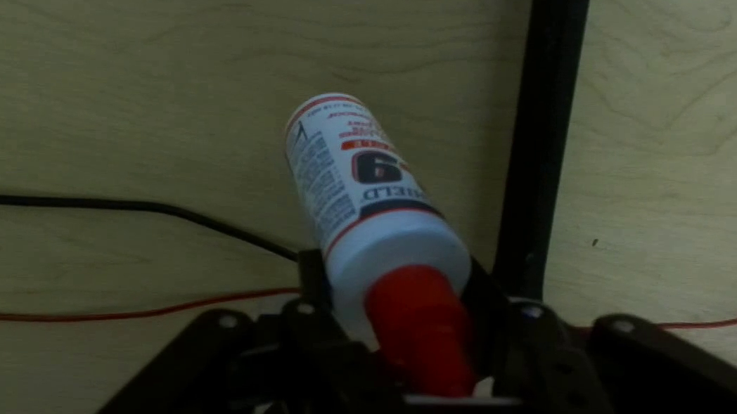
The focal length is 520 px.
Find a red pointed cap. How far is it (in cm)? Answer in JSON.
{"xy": [418, 317], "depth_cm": 13.4}
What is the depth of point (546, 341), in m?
0.11
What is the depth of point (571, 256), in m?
0.31
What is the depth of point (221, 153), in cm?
24.5
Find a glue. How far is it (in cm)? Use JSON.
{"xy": [396, 257], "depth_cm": 14.5}
